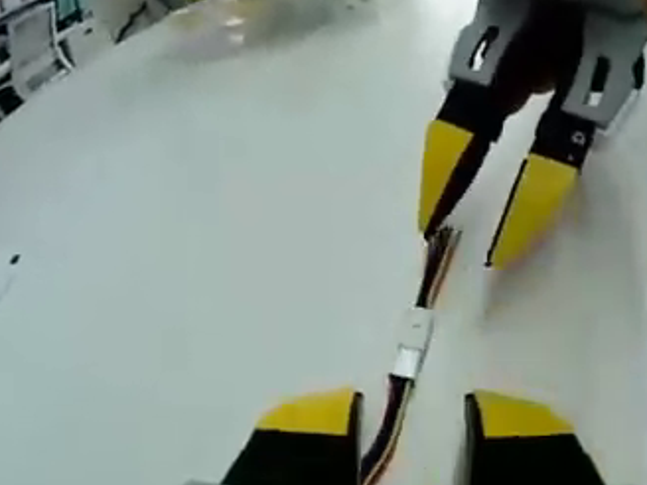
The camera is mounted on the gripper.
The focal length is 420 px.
Q: What's the spatial distance between the mated JST connector at pixel x=413, y=346 and the point at x=312, y=113 in cm?
A: Approx. 24.5 centimeters
Q: What is the distance between the camera and the table at pixel x=148, y=282 in cm?
A: Approx. 23.5 centimeters
Q: Give the depth of the point at x=202, y=131 relative to the camera. (Unit: cm)
A: Approx. 37.4 centimeters
Q: I'm checking: the mated JST connector at pixel x=413, y=346 further than 10 centimeters from the camera?
A: Yes
Q: What's the camera's distance to the point at x=312, y=113 in cm?
A: Approx. 35.4 centimeters
Q: depth from camera for the point at x=233, y=123
(Unit: cm)
A: Approx. 37.3 centimeters
Q: Please compare the point at x=561, y=359 and the point at x=267, y=172 and say which is nearer to the camera.
A: The point at x=561, y=359
Q: Does the point at x=306, y=373 lie beyond 40 centimeters of the camera?
A: No
